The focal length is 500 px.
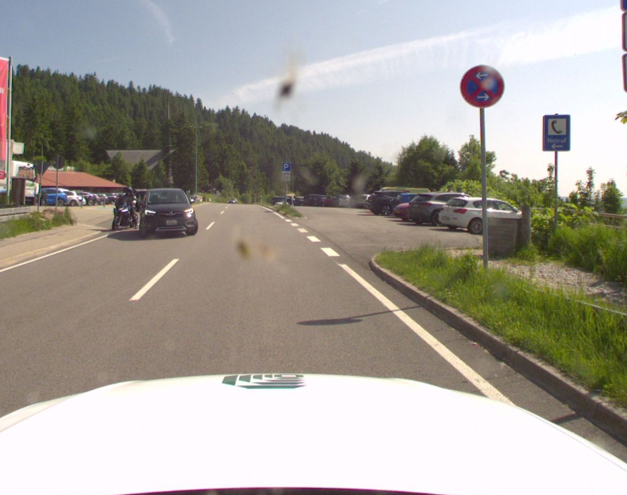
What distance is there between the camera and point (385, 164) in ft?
256

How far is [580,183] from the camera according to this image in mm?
28455

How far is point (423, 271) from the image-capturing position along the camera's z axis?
26.0 ft

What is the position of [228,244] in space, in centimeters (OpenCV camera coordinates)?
(-238, -9, 1339)

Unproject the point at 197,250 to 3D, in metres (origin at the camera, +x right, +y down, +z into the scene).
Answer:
(-2.95, 0.06, 12.23)

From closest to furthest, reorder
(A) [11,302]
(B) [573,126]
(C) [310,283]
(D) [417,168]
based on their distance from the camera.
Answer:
(A) [11,302]
(C) [310,283]
(B) [573,126]
(D) [417,168]

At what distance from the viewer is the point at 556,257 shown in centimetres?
1260

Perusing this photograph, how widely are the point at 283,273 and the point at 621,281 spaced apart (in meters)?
5.62

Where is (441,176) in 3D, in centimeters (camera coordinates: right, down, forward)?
(1421, -830, 5869)

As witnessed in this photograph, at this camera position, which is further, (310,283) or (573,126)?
(573,126)

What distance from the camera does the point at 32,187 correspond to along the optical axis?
24227 millimetres

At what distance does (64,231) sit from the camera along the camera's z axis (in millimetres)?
17401

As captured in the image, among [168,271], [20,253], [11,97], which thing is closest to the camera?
[168,271]

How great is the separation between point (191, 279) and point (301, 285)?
2.00 meters

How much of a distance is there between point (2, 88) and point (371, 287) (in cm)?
1571

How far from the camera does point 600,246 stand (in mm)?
10721

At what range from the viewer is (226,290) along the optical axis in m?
7.48

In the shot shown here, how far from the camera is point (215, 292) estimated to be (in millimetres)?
7266

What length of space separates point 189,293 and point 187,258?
376cm

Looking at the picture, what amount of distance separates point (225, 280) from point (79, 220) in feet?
57.5

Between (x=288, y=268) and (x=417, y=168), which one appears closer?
(x=288, y=268)

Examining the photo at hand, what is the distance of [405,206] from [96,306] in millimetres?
21220
